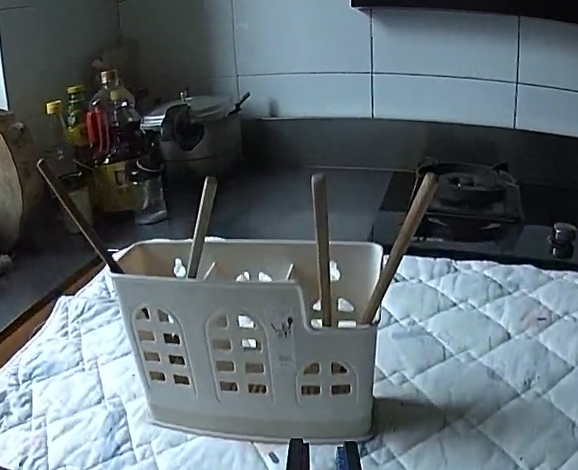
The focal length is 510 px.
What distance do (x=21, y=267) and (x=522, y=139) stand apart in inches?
41.30

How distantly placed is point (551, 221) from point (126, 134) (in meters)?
0.812

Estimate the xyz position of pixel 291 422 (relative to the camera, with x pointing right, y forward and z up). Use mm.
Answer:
(1, 369, -141)

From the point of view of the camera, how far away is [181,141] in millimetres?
970

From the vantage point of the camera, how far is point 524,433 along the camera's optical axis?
361 mm

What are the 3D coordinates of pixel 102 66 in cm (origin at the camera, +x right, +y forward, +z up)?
(-44.8, 113.8, 42.1)

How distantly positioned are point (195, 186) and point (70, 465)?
0.800 m

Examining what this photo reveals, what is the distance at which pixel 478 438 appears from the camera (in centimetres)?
36.1

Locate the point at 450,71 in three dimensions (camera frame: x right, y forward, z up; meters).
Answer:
(0.353, 1.074, 0.379)

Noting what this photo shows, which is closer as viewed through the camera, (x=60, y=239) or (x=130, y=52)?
(x=60, y=239)

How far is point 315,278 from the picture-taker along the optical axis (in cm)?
38.4

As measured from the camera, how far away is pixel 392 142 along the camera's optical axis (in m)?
1.151

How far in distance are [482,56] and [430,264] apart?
2.104 feet

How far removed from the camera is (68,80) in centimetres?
107.8

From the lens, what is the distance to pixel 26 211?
814 mm

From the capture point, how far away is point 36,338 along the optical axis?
1.834 feet

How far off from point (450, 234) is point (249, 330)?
539mm

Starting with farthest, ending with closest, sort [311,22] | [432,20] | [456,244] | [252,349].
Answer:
[311,22] > [432,20] > [456,244] > [252,349]

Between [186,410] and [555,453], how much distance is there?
11.86 inches

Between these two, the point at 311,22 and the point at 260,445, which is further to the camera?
the point at 311,22

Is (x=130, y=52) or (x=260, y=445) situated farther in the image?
(x=130, y=52)

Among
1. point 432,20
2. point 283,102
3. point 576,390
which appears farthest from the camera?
point 283,102

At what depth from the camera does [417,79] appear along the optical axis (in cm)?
110.5
